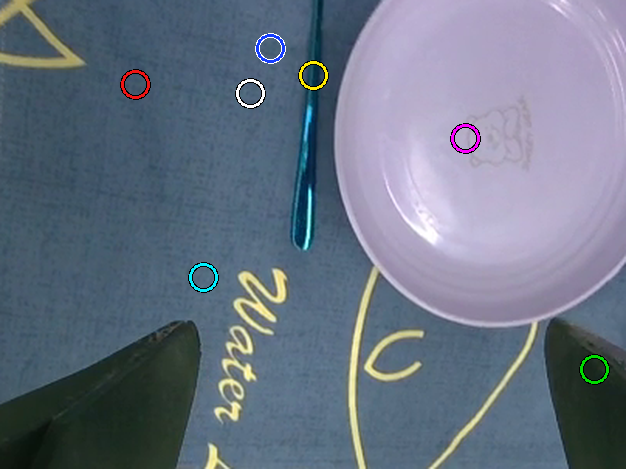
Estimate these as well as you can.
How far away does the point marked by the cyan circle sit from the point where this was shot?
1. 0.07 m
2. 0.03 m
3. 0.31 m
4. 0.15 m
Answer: 3.
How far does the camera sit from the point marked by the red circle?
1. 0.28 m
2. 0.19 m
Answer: 1.
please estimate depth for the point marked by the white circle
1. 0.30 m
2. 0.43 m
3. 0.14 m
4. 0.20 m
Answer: 1.
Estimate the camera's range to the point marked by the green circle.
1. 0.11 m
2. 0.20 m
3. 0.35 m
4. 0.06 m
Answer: 1.
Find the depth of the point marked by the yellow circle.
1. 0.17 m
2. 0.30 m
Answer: 2.
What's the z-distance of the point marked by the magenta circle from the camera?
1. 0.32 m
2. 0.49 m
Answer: 1.
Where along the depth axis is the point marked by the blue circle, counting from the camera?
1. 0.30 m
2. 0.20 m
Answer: 1.
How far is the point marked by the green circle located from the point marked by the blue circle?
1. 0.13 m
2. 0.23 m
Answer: 2.
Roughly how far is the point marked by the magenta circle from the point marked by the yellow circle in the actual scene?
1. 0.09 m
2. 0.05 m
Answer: 1.
